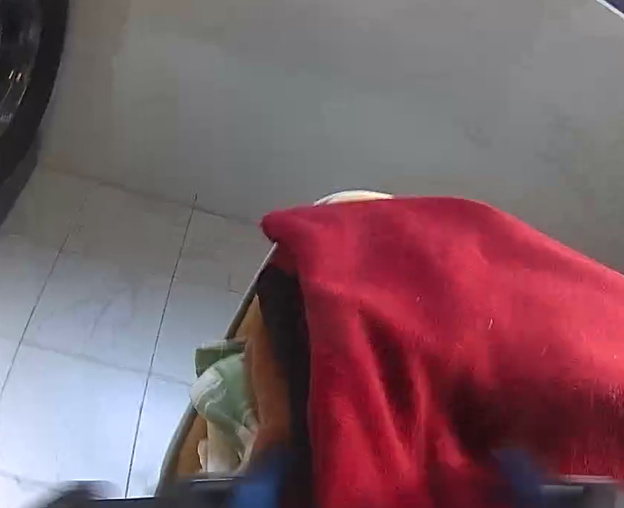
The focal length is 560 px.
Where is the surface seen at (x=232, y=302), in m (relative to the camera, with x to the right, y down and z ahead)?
(-0.191, 0.111, 1.328)

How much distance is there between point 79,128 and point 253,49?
515 millimetres

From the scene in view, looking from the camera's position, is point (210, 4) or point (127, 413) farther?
point (210, 4)

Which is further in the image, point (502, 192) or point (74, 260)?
point (502, 192)

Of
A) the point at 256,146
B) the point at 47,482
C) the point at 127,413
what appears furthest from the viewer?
the point at 256,146

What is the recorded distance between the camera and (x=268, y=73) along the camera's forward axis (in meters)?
1.332

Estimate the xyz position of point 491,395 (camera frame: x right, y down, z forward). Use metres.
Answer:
(0.053, 0.042, 0.156)

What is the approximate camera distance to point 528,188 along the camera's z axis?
1526mm

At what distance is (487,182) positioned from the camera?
151.8 cm

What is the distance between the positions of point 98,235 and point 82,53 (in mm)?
466

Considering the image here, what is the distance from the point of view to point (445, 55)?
1295 mm

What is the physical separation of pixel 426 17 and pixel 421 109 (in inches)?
9.87

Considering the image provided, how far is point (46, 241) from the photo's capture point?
1.246m

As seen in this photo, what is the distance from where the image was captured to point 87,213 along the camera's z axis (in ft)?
4.473

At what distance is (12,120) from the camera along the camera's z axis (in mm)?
1056

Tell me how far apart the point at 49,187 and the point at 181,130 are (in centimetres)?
38.9

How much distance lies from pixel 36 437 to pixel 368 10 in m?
1.141

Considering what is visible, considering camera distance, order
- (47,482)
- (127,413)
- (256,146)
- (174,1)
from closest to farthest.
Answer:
(47,482), (127,413), (174,1), (256,146)

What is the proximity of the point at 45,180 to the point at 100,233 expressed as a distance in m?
0.257

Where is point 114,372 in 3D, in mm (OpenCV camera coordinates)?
(-404, 226, 1064)

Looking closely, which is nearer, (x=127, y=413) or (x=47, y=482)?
(x=47, y=482)

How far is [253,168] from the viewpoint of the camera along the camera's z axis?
1500 mm

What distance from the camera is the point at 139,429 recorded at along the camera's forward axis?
0.992 metres
